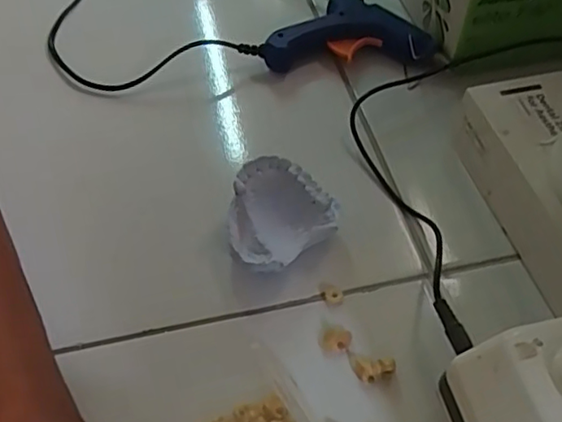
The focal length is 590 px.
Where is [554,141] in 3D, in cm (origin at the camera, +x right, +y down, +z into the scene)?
(16.0, -4.0, 34.5)

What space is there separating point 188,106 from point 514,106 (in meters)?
0.24

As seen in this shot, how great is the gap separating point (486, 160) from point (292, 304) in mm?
152

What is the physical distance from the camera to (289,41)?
45.0cm

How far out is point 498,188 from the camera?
1.190ft

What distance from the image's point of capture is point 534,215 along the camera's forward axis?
1.108 feet

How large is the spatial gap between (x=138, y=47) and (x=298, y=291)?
0.49 metres

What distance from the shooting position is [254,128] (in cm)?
46.8

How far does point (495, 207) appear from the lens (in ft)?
1.21

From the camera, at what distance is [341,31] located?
0.46 meters

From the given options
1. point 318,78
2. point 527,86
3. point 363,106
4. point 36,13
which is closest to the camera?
point 527,86

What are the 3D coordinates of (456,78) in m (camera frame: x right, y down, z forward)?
(0.132, -0.099, 0.442)

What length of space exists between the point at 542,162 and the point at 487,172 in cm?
3.7

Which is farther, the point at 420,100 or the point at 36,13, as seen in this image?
the point at 36,13

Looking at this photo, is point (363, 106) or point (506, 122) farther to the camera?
point (363, 106)

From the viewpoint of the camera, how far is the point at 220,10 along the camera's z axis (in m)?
0.68

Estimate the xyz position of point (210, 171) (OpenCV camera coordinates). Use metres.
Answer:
(-0.067, -0.037, 0.557)

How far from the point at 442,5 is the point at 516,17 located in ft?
0.17

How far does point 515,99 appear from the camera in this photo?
0.37 meters

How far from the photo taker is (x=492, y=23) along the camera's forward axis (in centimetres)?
41.9

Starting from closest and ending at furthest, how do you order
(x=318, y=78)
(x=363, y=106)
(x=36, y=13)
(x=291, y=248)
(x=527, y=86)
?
(x=291, y=248) < (x=527, y=86) < (x=363, y=106) < (x=318, y=78) < (x=36, y=13)

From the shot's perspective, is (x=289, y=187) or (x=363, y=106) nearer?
(x=289, y=187)
